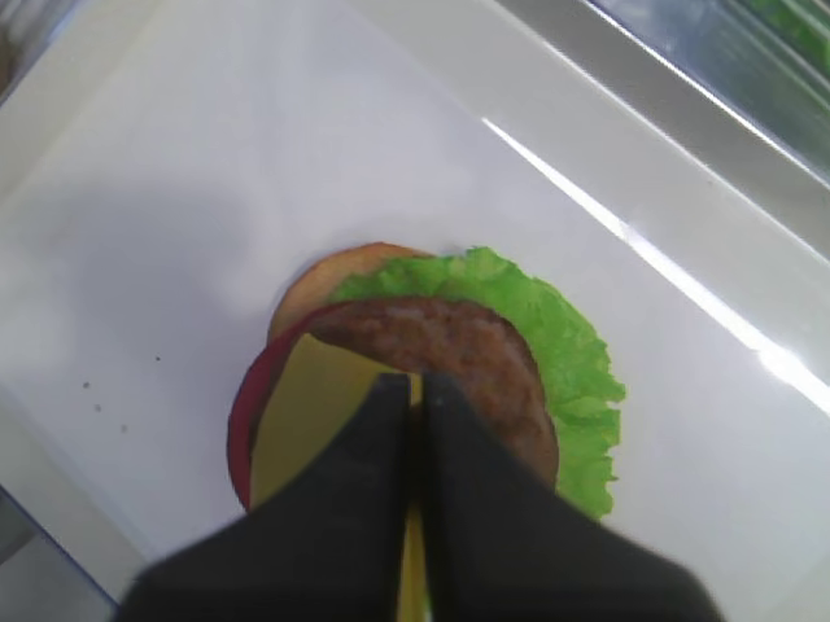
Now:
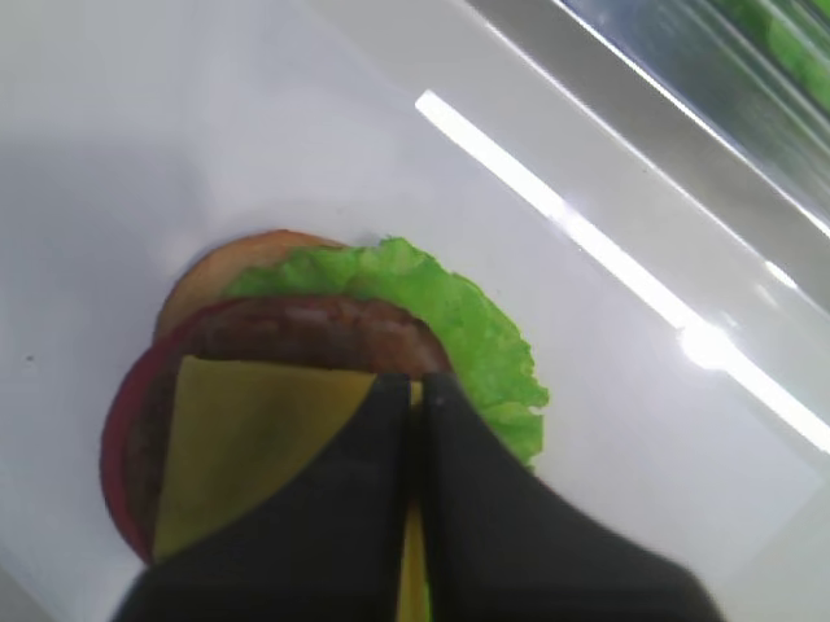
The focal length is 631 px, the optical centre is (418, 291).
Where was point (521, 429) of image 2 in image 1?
[599, 422]
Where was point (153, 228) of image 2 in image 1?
[265, 243]
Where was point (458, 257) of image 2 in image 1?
[536, 265]
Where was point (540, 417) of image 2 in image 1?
[617, 412]
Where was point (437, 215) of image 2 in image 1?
[516, 228]
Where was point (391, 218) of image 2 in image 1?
[473, 231]
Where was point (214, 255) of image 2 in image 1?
[320, 265]
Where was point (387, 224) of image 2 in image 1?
[470, 237]
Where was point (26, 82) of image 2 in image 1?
[159, 120]
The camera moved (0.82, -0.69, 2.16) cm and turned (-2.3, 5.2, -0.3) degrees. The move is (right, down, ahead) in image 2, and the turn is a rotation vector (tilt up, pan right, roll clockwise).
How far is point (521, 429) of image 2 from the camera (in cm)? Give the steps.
Same point in image 1: (599, 422)
Lens distortion: small
With the camera's turn undone = (599, 422) rotated by (2.3, -5.2, 0.3) degrees = (537, 394)
Parallax in y = 394 - 429 = -35 px
Pixels from centre = 394 - 291 = 103 px
Depth = (focal length * move down - pixels from centre * move ahead) / parallax = (631 * (-0.69) - 103 * 2.16) / (-35) = (-435.39 - 222.48) / (-35) = -657.87 / (-35) = 18.8 cm
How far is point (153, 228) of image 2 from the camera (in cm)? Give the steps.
Same point in image 1: (265, 243)
Lens distortion: small
With the camera's turn undone = (265, 243) rotated by (2.3, -5.2, 0.3) degrees = (202, 215)
Parallax in x = 202 - 153 = 49 px
Pixels from centre = 202 - 418 = -216 px
Depth = (focal length * move right - pixels from centre * move ahead) / parallax = (631 * 0.82 - (-216) * 2.16) / 49 = (517.42 - (-466.56)) / 49 = 983.98 / 49 = 20.1 cm
